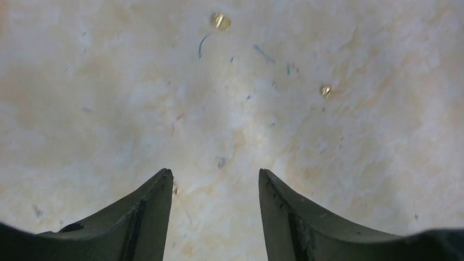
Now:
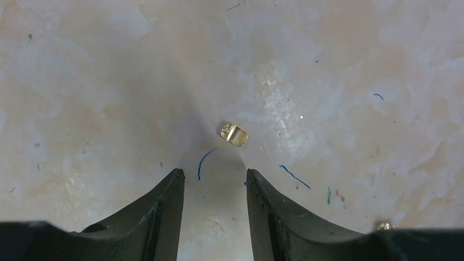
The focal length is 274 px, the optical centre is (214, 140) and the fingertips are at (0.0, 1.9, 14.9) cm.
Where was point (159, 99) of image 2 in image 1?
out of view
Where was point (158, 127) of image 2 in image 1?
[170, 19]
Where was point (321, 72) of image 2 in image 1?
out of view
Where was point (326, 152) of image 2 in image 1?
[283, 36]
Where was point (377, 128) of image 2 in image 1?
[314, 18]
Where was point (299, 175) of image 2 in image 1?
[267, 52]
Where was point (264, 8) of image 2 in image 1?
out of view
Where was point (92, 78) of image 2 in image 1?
out of view
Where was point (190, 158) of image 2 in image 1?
[193, 40]
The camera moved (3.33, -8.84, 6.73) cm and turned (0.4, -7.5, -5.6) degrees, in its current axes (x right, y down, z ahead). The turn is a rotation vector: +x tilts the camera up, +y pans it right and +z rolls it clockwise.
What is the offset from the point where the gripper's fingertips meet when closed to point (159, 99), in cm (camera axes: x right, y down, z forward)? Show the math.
In image 1: out of view, so can't triangulate
Depth ≈ 14.6 cm
Right of the camera = (x - centre x) × depth / focal length = (159 - 214) × 14.6 / 274 = -2.9 cm
Down from the camera = (y - centre y) × depth / focal length = (99 - 140) × 14.6 / 274 = -2.2 cm
Offset = (right, down, depth) - fingertips = (-2.9, -2.2, 14.6) - (0.0, 1.9, 14.9) = (-2.9, -4.1, -0.3) cm
Between the fingers? no
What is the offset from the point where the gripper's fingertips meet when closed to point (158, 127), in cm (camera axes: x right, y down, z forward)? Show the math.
In image 1: (170, 19)
Lens distortion: small
With the camera's turn undone = (170, 19) rotated by (-0.4, 7.5, 5.6) degrees = (218, 20)
Shift in y = 20 - 127 = -107 px
Pixels from centre = 20 - 140 = -120 px
Depth = (focal length × move down - pixels from centre × move ahead) / shift = (274 × (-8.84) - (-120) × 6.73) / (-107) = (-2422.16 - (-807.6)) / (-107) = -1614.56 / (-107) = 15.1 cm
Right of the camera = (x - centre x) × depth / focal length = (158 - 214) × 15.1 / 274 = -3.1 cm
Down from the camera = (y - centre y) × depth / focal length = (127 - 140) × 15.1 / 274 = -0.7 cm
Offset = (right, down, depth) - fingertips = (-3.1, -0.7, 15.1) - (0.0, 1.9, 14.9) = (-3.1, -2.6, 0.2) cm
Between the fingers? no
